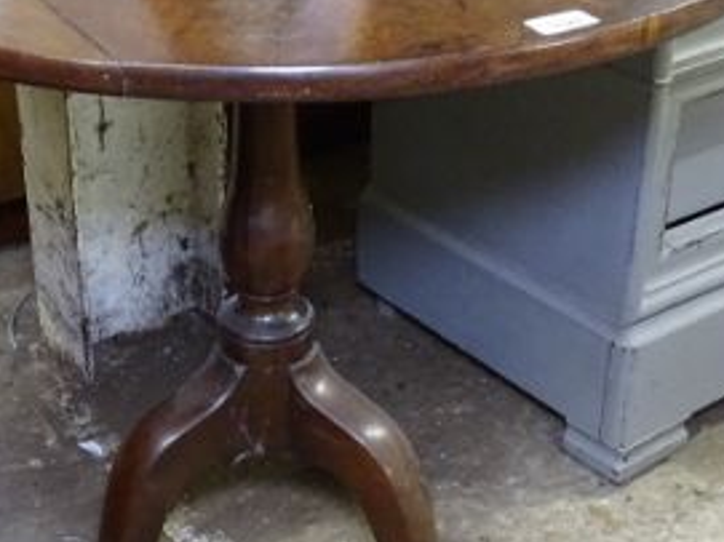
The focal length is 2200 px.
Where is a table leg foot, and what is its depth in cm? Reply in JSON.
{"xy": [126, 529], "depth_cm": 193.3}
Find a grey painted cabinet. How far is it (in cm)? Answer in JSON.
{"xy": [621, 222], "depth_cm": 210.8}
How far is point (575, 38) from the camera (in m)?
1.502
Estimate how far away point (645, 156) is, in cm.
206.2
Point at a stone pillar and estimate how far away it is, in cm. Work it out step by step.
Position in the image: (118, 212)
Edges: (89, 372), (126, 100)
Size in the image = √((126 - 89)² + (372 - 100)²) = 275 px
Actual size ≈ 29.0 cm
Distance from the camera = focal length · actual size / size in the image = 2200 · 29.0 / 275 = 232.0 cm
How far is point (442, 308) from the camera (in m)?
2.378
